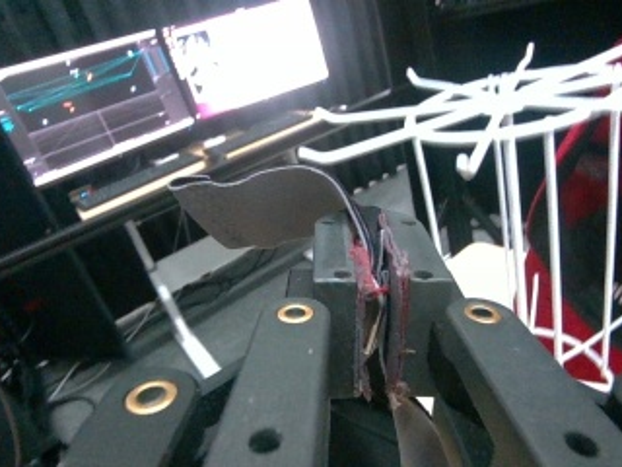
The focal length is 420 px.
the camera and pixel (x=61, y=378) less than 4 m apart? Yep.
Can you tell how far pixel (x=249, y=292) is from the camera? Reply in plain English. Close to 2.09 m.
Which one is more in the foreground, pixel (x=133, y=179) or pixel (x=343, y=351)? Reply in plain English. The closer one is pixel (x=343, y=351).
What margin of depth does pixel (x=391, y=67) have over pixel (x=162, y=191)? Reply in plain English. Roughly 0.42 m farther from the camera.
Is pixel (x=259, y=82) less than 3 m out from the lens? Yep.
What's the distance between pixel (x=133, y=179) and pixel (x=249, y=292)? Reply in plain English. Straight line: 0.85 m.
How long would a straight line from pixel (x=343, y=351) to pixel (x=259, y=82) be? Reply in plain English. That's roughly 1.77 m.
